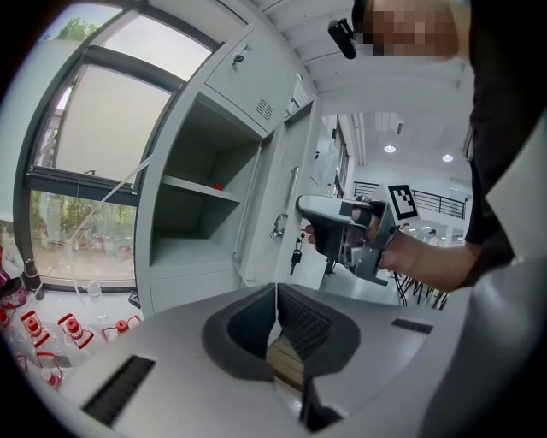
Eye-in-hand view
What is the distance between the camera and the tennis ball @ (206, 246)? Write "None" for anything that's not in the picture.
None

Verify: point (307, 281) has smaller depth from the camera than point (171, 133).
No

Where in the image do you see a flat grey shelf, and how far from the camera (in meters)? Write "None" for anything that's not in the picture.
(202, 190), 0.301 metres

